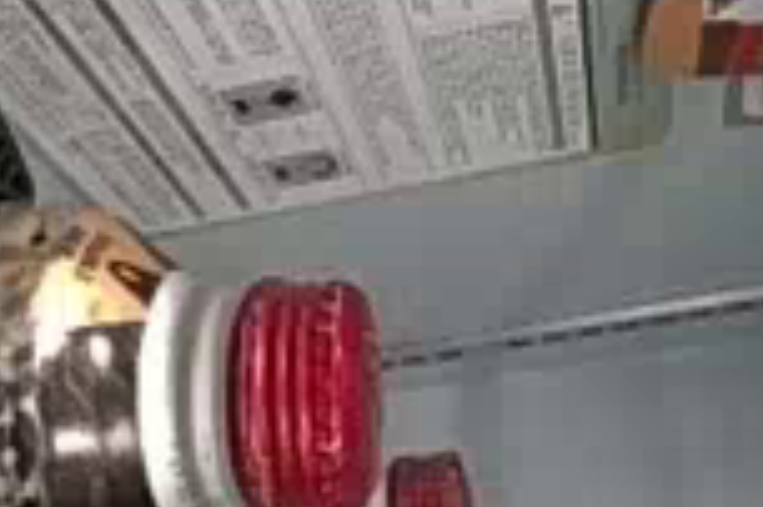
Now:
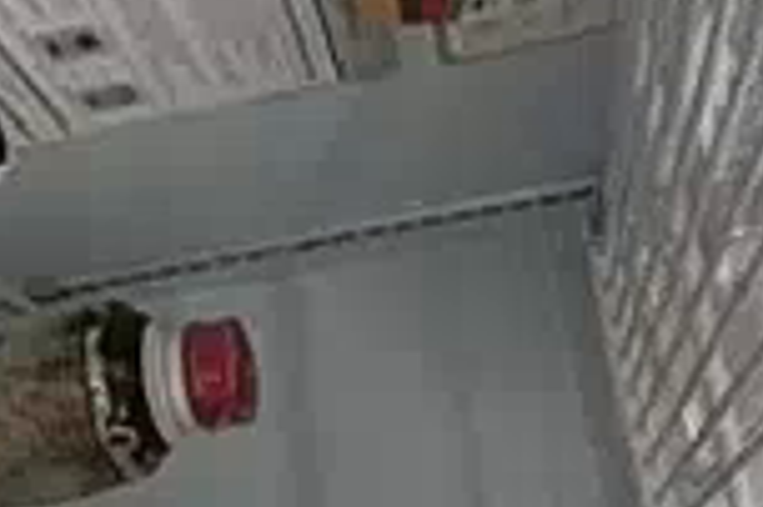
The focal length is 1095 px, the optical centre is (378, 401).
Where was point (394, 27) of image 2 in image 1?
[681, 80]
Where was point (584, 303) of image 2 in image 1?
out of view
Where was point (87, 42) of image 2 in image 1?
[285, 98]
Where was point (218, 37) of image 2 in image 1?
[452, 93]
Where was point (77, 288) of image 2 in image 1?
hidden
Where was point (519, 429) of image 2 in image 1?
out of view
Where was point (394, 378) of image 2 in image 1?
[611, 506]
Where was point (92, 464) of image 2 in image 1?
out of view
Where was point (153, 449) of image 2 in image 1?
out of view
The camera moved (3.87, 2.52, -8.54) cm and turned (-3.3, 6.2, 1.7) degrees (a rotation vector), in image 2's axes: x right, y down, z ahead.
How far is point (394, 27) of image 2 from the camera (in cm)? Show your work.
In image 1: (681, 80)
Lens distortion: small
Corrected for the turn = (681, 80) rotated by (3.3, -6.2, -1.7) degrees = (551, 11)
Shift in x = 551 - 394 = 157 px
Pixels from centre = 551 - 378 = 173 px
Depth = (focal length * move right - pixels from centre * move ahead) / shift = (1095 * 3.87 - 173 * (-8.54)) / 157 = (4237.65 - (-1477.42)) / 157 = 5715.07 / 157 = 36.4 cm
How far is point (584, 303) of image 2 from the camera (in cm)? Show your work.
In image 1: out of view, so can't triangulate
Estimated depth: about 52.3 cm
